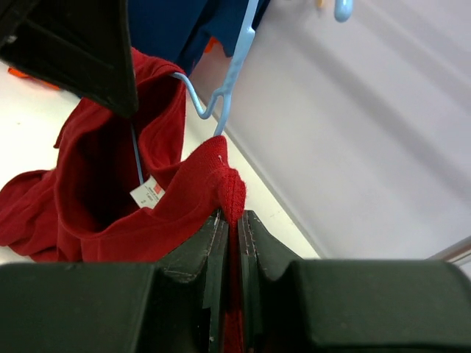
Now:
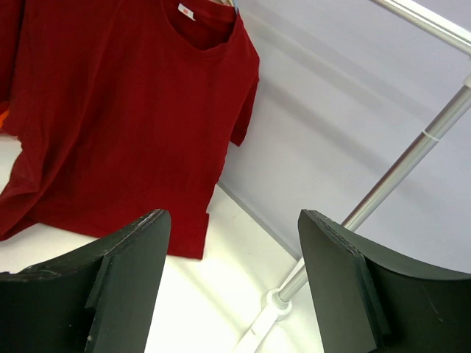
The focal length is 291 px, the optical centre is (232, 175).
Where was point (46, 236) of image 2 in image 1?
hidden
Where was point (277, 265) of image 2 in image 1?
hidden
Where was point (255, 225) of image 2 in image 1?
[294, 228]
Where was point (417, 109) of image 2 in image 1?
out of view
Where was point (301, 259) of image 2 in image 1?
hidden
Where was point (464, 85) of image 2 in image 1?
out of view
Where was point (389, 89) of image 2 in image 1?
out of view
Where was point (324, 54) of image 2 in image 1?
[431, 38]
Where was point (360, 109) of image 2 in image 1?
[464, 115]
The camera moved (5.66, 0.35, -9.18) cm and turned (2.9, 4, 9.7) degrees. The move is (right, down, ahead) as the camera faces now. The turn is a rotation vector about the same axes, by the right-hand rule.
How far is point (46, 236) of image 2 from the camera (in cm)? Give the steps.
In image 1: hidden, so can't triangulate
Depth by eye ≈ 51.0 cm
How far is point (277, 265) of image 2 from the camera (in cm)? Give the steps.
In image 1: hidden, so can't triangulate
Depth by eye ≈ 67.4 cm
